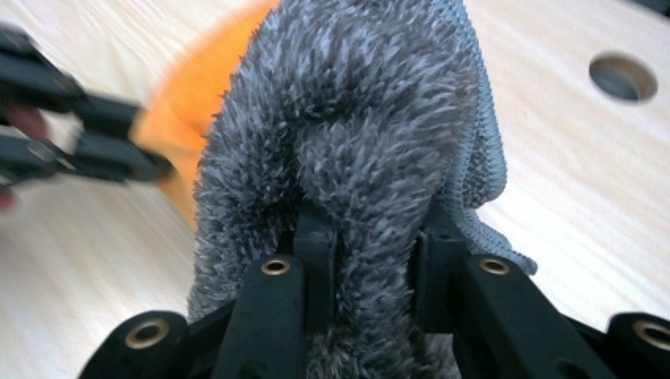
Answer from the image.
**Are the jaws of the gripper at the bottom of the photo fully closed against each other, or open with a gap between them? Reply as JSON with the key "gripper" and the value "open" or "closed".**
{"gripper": "open"}

**need distance pixel (637, 153) to pixel (233, 318)
I need it in metres. Digits only.**
0.295

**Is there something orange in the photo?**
Yes, there is.

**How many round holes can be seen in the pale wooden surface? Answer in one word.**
One

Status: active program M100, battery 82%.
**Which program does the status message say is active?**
The active program is M100.

